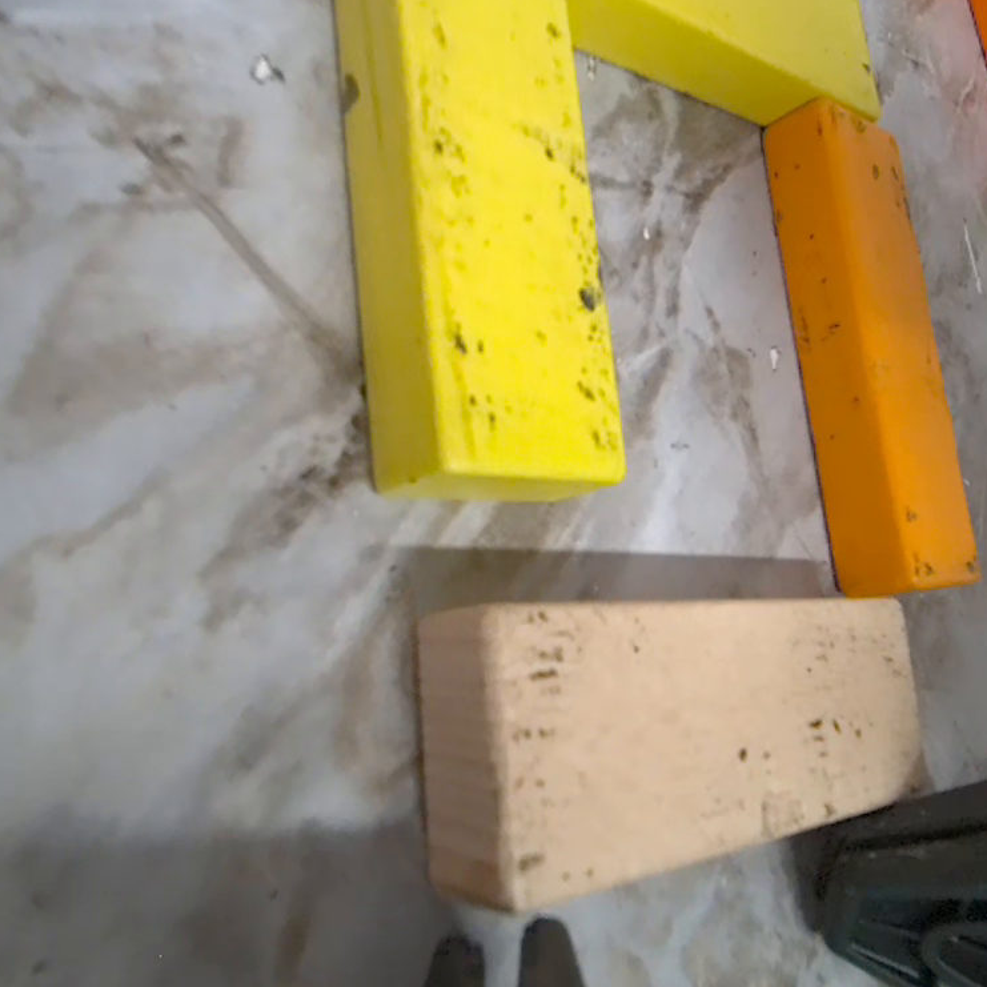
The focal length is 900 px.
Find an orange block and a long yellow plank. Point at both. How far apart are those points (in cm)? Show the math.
Orange block: pixel (897, 506), depth ≈ 15.7 cm
Long yellow plank: pixel (461, 124), depth ≈ 10.5 cm
Difference across the image ≈ 8.7 cm
Depth difference = 15.7 − 10.5 = 5.2 cm
Distance = √(difference across the image² + depth difference²) = √(8.7² + 5.2²) = 10.1 cm
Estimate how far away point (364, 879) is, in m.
0.095
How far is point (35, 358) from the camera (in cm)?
8.4
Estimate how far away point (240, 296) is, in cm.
9.9
